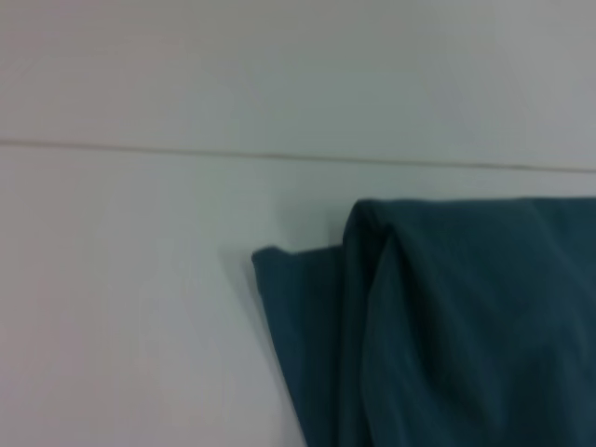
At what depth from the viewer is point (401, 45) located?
438 mm

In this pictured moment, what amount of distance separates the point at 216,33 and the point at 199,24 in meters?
0.013

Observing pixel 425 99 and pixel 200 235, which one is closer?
pixel 200 235

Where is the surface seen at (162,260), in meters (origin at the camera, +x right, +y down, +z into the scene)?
(-0.060, 0.015, 0.262)

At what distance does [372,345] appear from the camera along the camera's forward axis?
258 millimetres

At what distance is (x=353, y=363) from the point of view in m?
0.254

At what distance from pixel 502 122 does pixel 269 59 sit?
0.570ft

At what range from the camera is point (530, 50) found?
0.493 metres

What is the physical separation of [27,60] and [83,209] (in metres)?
0.106

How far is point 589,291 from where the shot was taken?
0.320m

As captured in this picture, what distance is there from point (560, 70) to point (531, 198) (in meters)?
0.186

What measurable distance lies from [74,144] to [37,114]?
0.087 ft

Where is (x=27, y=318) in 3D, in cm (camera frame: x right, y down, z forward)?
(-10.5, 3.6, 22.8)

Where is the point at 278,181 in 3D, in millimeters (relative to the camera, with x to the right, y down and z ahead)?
(-7, -25, 312)

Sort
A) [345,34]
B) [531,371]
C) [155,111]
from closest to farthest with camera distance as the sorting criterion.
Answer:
[531,371] < [155,111] < [345,34]

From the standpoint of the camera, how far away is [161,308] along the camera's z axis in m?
0.247

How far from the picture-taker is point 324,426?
23.6 cm

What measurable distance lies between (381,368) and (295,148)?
0.140 m

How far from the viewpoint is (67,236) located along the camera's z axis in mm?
255

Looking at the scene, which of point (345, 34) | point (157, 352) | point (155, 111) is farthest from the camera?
point (345, 34)

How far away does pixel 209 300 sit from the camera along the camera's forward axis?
256 millimetres

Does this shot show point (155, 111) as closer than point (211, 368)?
No
